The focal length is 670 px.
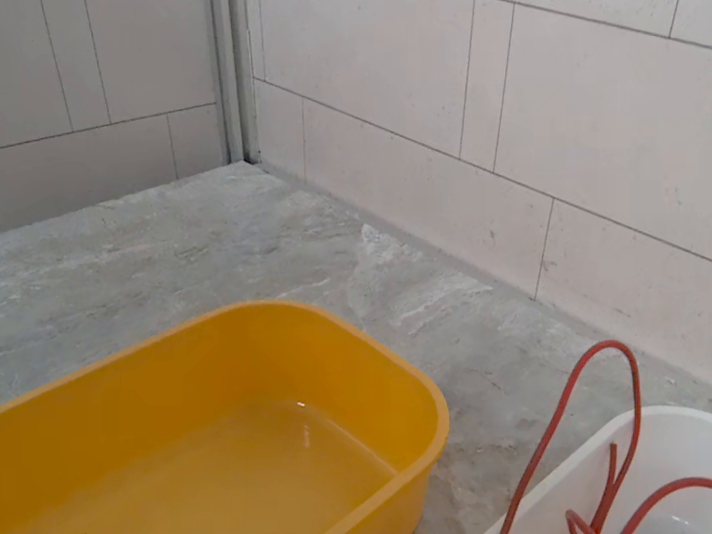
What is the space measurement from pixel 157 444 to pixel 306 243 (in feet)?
0.835

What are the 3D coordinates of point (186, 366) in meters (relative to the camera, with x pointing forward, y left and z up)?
(0.384, 0.092, -0.054)

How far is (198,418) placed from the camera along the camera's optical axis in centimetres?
39.6

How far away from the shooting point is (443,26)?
0.562 meters

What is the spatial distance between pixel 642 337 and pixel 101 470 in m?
0.381

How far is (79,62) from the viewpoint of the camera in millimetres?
685

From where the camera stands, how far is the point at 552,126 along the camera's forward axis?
50.9cm

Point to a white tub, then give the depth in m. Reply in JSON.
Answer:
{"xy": [706, 424], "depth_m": 0.311}

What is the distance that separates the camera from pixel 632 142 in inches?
18.25

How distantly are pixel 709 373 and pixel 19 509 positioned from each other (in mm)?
439

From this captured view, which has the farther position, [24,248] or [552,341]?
[24,248]

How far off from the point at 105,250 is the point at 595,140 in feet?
1.320

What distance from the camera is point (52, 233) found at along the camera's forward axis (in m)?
0.616

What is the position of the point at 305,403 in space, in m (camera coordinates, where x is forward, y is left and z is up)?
(0.411, 0.029, -0.080)

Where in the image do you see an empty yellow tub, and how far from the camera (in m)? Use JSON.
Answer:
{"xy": [155, 351], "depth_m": 0.370}

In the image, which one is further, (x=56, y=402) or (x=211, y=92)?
(x=211, y=92)

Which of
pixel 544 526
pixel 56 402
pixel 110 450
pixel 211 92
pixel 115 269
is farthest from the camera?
pixel 211 92

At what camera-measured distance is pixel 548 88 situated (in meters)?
0.504

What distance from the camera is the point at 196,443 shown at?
15.41 inches
